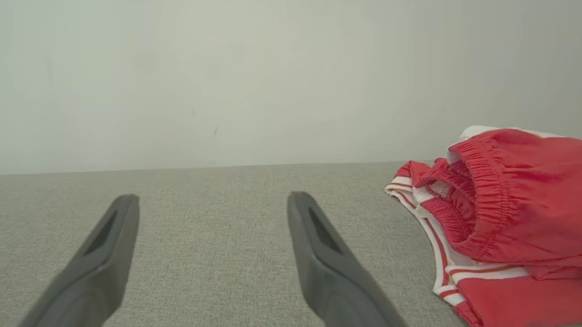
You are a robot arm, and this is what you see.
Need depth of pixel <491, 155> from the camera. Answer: About 29.1cm
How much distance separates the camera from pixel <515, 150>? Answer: About 30.5cm
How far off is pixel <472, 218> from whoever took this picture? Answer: About 29.0cm
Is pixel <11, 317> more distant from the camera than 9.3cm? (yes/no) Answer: Yes
